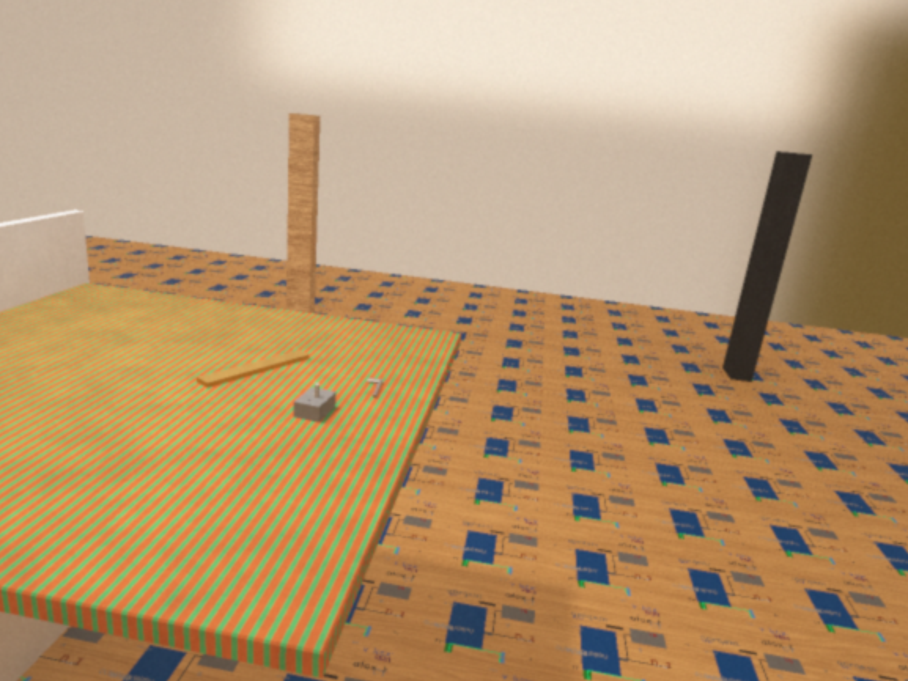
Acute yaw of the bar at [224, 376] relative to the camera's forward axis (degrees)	35
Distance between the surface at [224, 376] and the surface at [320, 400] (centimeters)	19.9
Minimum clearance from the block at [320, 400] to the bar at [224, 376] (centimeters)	14.5
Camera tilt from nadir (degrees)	72
